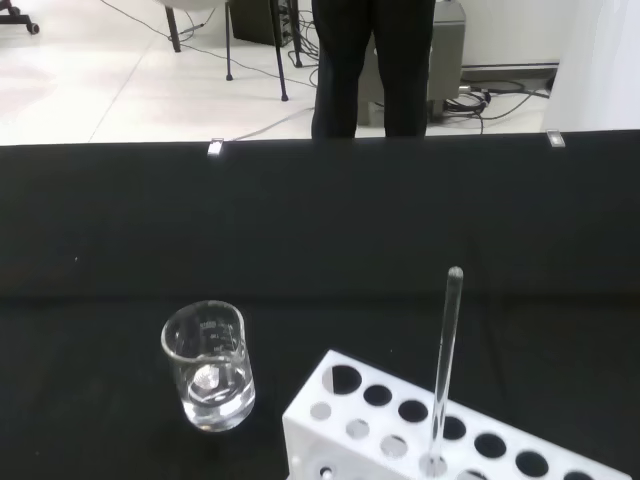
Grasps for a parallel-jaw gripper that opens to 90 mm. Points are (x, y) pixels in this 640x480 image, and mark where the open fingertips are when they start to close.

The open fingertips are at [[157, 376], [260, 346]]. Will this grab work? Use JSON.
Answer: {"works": true}

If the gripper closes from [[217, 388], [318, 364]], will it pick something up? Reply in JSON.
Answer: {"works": false, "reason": "finger_hits_object"}

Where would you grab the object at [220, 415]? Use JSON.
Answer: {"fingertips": [[155, 365], [258, 337]]}

